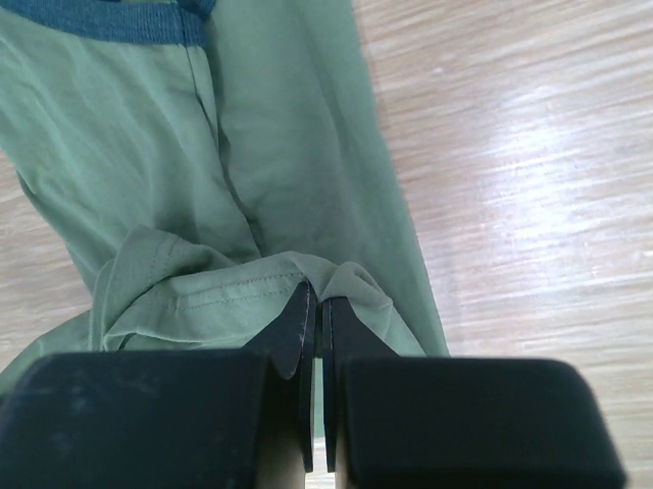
3D distance between the spot at x=364, y=264 and the spot at x=406, y=252 (centimeters) = 2.3
measured depth of the spot at x=406, y=252 (centimeters) = 21.2
the spot at x=608, y=159 range from camera (centimeters) = 18.7
the spot at x=576, y=59 z-depth (centimeters) = 17.5
the spot at x=611, y=107 distance to camera (centimeters) = 17.9
measured distance the spot at x=576, y=59 to the spot at x=36, y=296 (centimeters) = 35.5
which nearer the spot at x=364, y=264 vs the spot at x=36, y=296 = spot at x=364, y=264
true distance the spot at x=608, y=159 to the spot at x=611, y=107 (centimeters) = 2.4
